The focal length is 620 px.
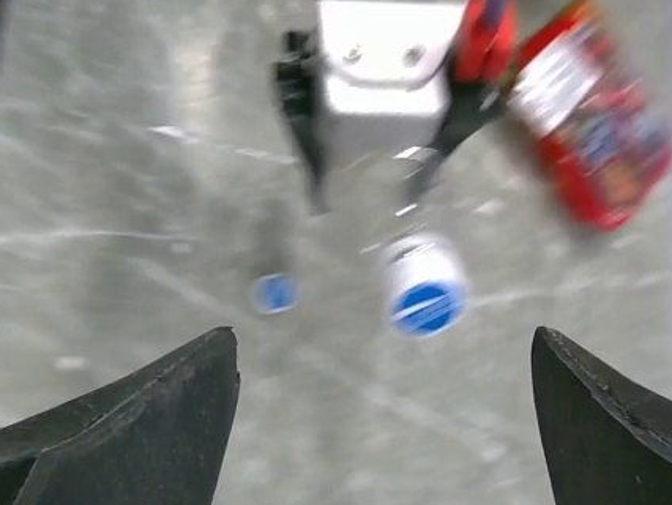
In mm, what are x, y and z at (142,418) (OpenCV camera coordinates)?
(-30, 26, 101)

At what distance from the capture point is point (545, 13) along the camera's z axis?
0.654 metres

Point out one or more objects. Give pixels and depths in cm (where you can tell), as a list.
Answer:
- red snack packet (590,112): 58.0 cm
- white ring (425,286)

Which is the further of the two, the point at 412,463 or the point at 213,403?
the point at 412,463

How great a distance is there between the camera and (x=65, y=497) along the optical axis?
0.261ft

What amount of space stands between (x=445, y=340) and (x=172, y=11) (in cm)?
34.5

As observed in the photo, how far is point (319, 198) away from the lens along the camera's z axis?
13.83 inches

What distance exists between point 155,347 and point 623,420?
0.401 metres

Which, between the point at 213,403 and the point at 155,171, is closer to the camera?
the point at 213,403

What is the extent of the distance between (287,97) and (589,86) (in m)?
0.433

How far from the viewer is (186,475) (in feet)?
0.391

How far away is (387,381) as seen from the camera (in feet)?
1.688

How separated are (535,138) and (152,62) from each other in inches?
14.37

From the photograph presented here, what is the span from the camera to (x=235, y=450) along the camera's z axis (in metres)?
0.457

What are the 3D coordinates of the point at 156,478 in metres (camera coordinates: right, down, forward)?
(-0.029, 0.038, 0.105)

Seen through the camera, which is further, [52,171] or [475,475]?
[475,475]

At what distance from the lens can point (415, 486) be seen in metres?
0.511

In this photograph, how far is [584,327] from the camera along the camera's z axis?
0.614m
